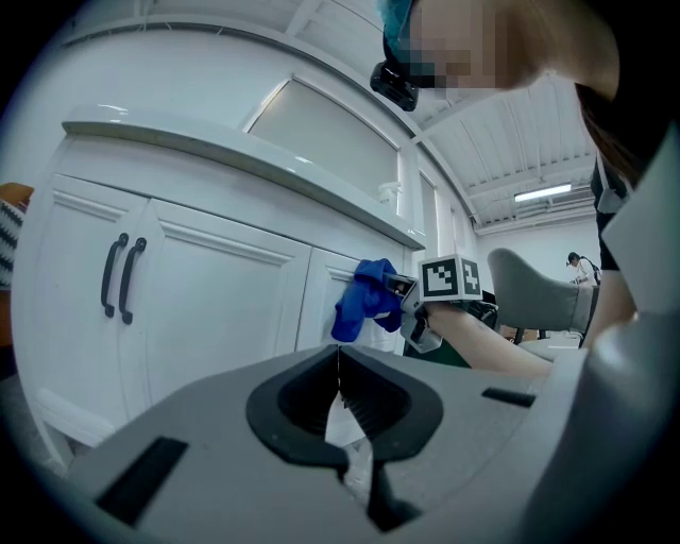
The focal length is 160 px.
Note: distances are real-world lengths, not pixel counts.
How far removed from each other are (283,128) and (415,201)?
1.392 m

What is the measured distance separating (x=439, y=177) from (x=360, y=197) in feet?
8.348

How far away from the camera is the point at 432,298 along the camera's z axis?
202 millimetres

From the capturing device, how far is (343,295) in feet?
1.043

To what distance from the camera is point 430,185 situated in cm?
213.1

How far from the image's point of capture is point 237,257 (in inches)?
8.81

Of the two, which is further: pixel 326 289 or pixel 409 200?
pixel 409 200

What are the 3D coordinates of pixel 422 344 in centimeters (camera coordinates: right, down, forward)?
(14.6, 13.0, 23.8)

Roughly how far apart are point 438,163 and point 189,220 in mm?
2847

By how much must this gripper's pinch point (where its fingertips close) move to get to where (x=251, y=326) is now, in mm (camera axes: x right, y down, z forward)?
(-140, 38, 116)

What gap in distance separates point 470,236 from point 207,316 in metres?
3.884

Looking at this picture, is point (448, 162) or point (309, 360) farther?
point (448, 162)

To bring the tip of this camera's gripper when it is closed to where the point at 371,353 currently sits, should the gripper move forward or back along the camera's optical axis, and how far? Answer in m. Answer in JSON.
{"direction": "back", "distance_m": 0.019}

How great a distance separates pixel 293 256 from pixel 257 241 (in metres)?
0.064

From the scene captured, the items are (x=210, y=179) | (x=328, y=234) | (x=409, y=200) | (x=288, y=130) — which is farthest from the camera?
(x=409, y=200)

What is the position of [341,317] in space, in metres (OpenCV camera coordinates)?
(0.010, 0.092, 0.292)

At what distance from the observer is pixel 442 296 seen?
19.2 cm

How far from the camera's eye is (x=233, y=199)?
219mm

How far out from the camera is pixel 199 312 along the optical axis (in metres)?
0.186

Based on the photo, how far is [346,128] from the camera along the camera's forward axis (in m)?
1.258

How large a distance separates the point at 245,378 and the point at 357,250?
1.046ft

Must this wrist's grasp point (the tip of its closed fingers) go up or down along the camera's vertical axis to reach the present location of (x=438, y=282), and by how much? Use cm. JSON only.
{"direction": "up", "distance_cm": 3.4}

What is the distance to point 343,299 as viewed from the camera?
31.1cm

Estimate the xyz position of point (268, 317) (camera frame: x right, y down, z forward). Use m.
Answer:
(-0.109, 0.079, 0.241)

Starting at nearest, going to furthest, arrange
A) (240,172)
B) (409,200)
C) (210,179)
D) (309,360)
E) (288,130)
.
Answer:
(309,360) < (210,179) < (240,172) < (288,130) < (409,200)

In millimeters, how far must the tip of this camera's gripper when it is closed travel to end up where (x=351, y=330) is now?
189

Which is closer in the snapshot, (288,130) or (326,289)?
(326,289)
